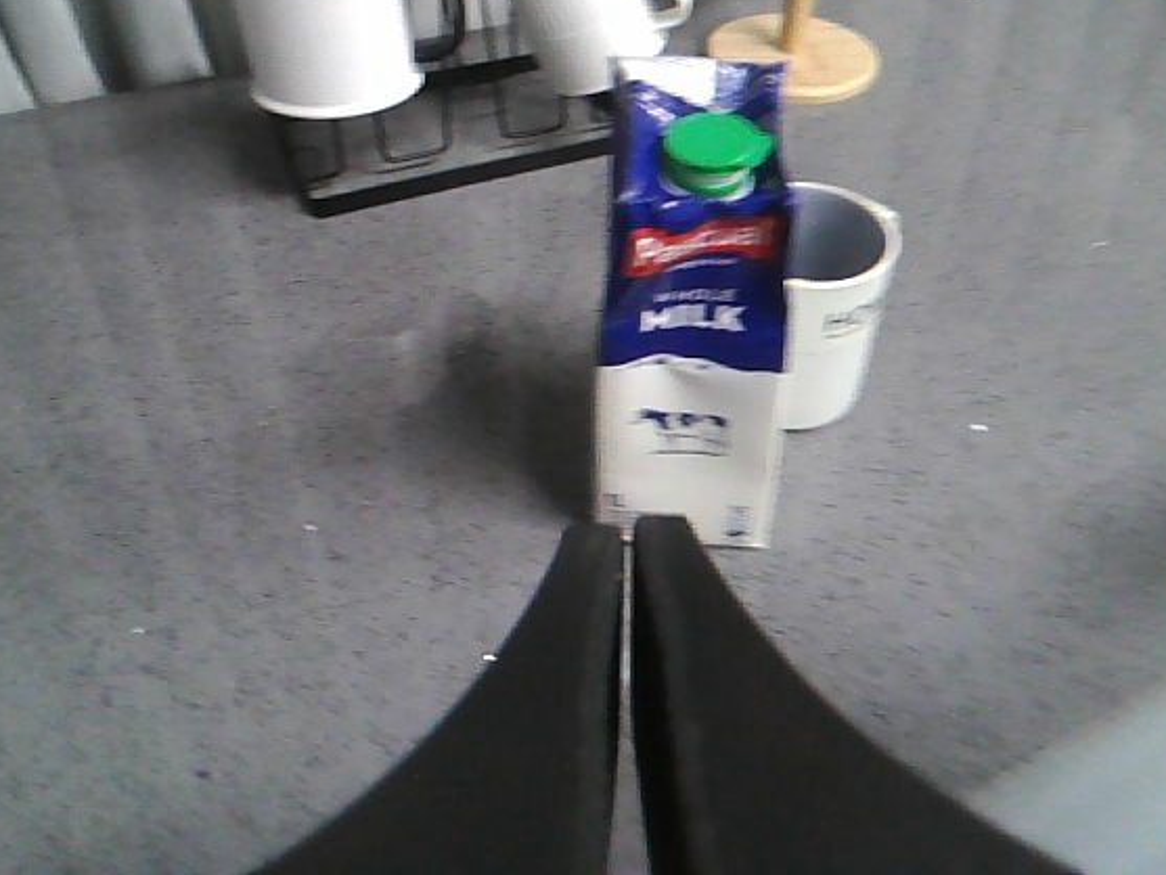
<question>How wide should I open the fingers to get around the green cap at [716, 147]? [centimeters]</question>
<answer>3</answer>
<question>Compare the depth of the cup at [585, 15] and the green cap at [716, 147]. Which is farther?</question>
<answer>cup</answer>
<question>If I drew a straight line from the cup at [585, 15] to the green cap at [716, 147], how long would it be? [centimeters]</question>
<answer>30</answer>
